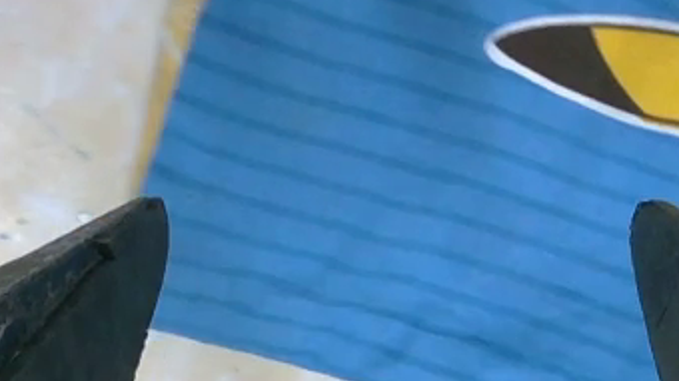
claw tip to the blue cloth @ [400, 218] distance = 3 in
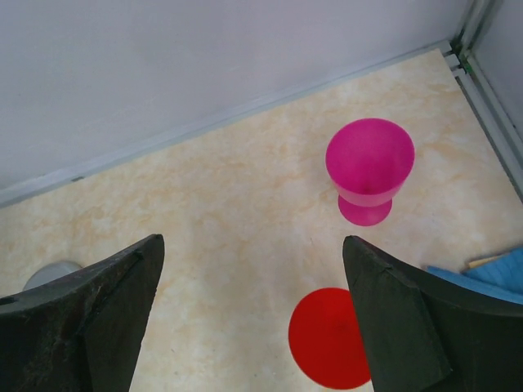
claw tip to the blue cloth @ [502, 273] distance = 15 in
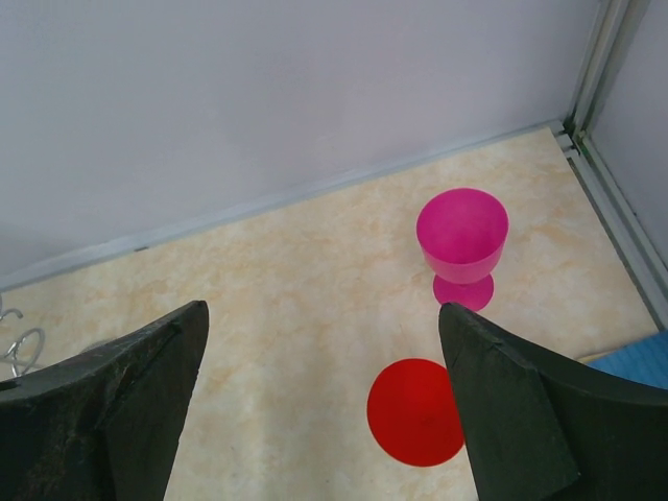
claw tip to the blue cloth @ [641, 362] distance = 17 in
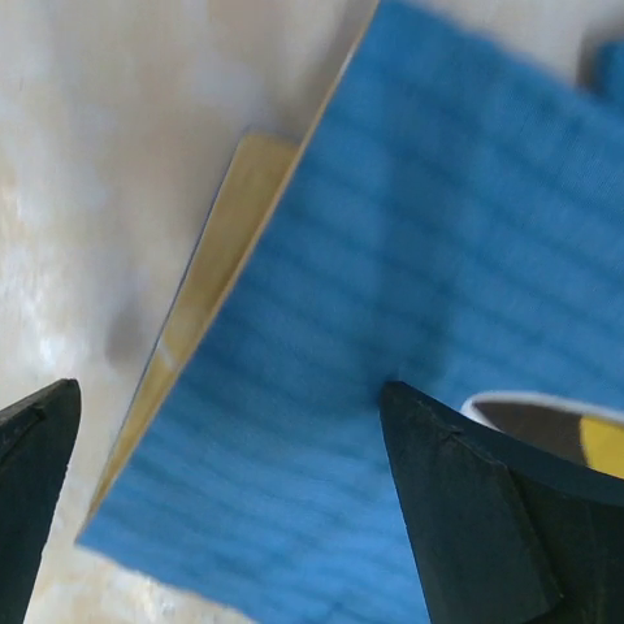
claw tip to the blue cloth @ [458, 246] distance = 3 in
